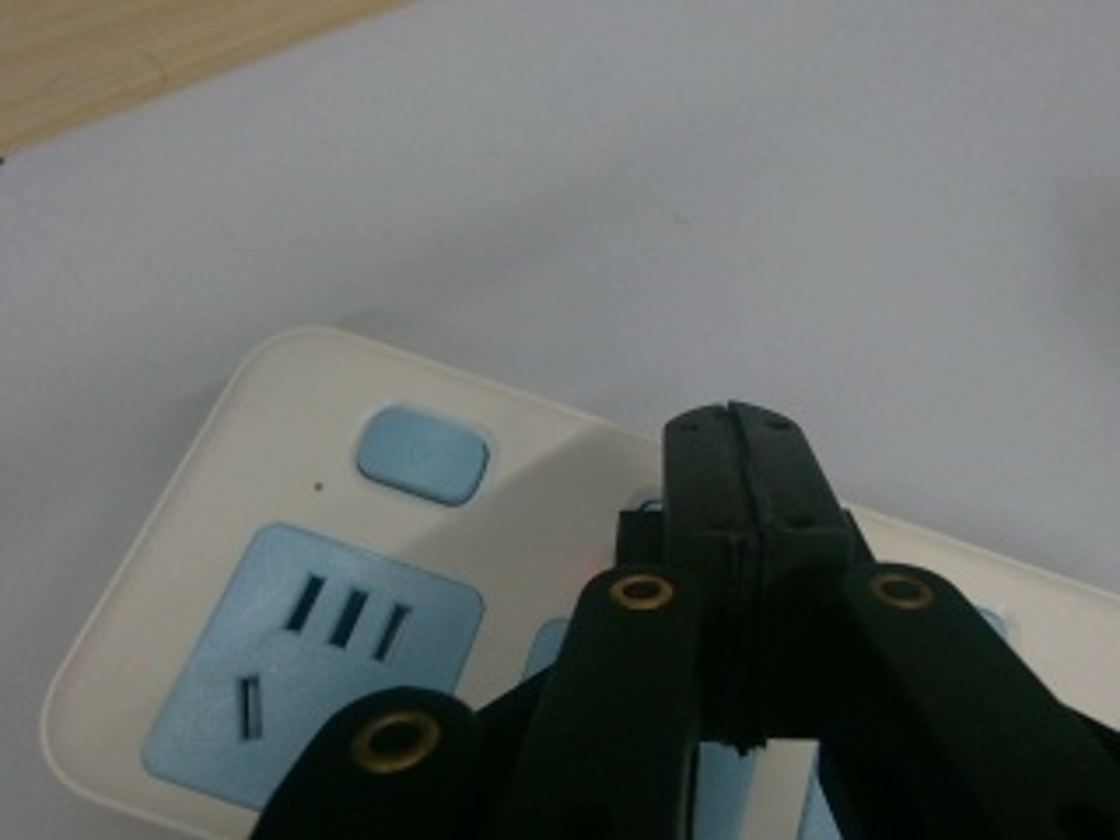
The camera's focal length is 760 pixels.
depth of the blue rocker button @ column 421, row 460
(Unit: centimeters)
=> 11.3 centimeters
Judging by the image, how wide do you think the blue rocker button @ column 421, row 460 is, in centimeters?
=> 1.2 centimeters
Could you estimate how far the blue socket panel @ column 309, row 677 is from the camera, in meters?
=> 0.101 meters
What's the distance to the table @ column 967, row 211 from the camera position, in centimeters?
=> 18.5 centimeters
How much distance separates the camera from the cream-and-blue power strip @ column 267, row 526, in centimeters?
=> 10.7 centimeters
